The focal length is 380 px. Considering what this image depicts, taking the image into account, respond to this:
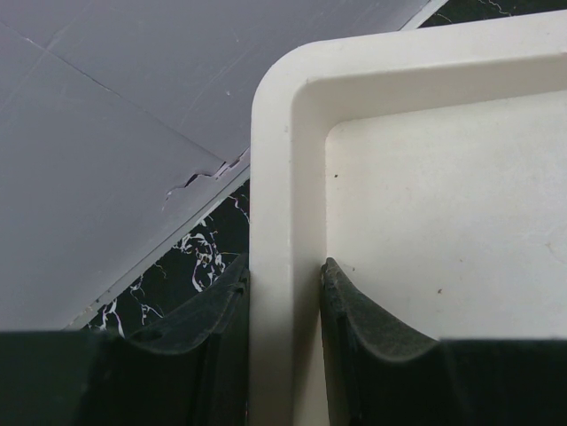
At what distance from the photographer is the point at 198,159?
418mm

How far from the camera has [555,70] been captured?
11.9 centimetres

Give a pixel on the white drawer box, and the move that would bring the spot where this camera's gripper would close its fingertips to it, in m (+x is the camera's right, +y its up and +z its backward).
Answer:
[279, 133], offset (-0.003, 0.045, 0.024)

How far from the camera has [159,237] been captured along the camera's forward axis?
1.558 ft

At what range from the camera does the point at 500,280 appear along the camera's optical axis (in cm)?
12.7

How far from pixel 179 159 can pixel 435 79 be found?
12.54 inches

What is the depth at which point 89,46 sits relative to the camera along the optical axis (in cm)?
26.6

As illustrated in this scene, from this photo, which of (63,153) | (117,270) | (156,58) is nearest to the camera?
(156,58)

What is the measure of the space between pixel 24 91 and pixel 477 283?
0.988ft

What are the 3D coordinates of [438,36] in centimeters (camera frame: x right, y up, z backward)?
(5.0, 5.6, -12.1)

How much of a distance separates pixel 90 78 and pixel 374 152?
0.774 feet

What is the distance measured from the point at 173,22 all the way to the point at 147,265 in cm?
30.2

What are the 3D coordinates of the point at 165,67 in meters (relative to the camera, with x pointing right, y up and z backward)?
(-0.095, 0.117, -0.309)

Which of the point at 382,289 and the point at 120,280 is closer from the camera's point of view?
the point at 382,289

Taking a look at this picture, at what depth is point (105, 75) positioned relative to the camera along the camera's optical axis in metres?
0.289

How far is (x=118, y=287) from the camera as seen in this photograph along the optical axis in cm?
50.1

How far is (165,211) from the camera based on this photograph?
453 millimetres

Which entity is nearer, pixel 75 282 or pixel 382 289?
pixel 382 289
